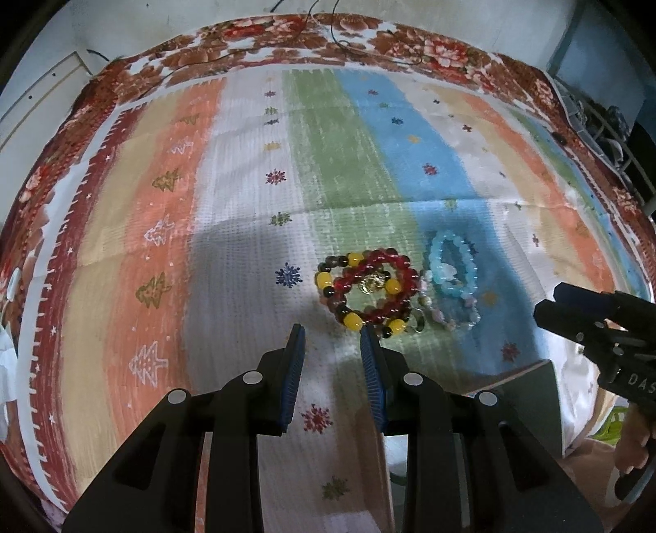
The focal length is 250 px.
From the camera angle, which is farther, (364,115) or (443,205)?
(364,115)

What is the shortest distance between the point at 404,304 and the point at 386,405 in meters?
0.148

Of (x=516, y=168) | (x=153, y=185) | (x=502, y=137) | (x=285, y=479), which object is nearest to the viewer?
(x=285, y=479)

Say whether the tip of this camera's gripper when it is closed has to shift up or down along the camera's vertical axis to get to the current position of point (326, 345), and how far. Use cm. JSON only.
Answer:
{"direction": "down", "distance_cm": 2.3}

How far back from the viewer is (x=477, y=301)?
21.9 cm

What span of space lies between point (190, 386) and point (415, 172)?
32.4cm

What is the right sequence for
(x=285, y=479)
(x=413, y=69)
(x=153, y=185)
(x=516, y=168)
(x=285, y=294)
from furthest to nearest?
(x=413, y=69) > (x=516, y=168) > (x=153, y=185) > (x=285, y=294) > (x=285, y=479)

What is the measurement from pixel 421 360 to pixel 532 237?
25.1 cm

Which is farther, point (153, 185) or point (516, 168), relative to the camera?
point (516, 168)

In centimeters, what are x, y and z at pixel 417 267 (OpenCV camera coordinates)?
(8.0, -0.2, 22.8)

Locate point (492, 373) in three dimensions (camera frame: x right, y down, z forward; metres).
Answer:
(0.150, 0.097, 0.187)

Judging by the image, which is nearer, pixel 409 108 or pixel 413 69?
pixel 409 108

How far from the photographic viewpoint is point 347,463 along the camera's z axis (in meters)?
0.145

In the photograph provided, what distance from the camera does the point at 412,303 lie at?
21.3 cm

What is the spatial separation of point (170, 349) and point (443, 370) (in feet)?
0.749

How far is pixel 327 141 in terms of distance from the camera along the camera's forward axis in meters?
0.294

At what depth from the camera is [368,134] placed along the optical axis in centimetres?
31.0

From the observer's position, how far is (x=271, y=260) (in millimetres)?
214

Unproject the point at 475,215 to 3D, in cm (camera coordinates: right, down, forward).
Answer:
(17.4, -6.7, 26.7)

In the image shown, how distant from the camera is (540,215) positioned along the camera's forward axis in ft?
0.962

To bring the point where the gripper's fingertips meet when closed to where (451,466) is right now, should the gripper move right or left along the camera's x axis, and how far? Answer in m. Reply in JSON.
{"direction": "right", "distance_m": 0.028}

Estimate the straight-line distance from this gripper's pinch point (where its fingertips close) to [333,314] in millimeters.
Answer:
70

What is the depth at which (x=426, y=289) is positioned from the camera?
219 millimetres

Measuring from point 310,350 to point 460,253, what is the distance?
18.0 cm

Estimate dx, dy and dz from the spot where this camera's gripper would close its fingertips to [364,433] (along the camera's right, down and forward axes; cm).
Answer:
(2.4, 8.7, 2.9)

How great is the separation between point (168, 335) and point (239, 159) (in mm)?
210

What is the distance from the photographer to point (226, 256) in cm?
21.1
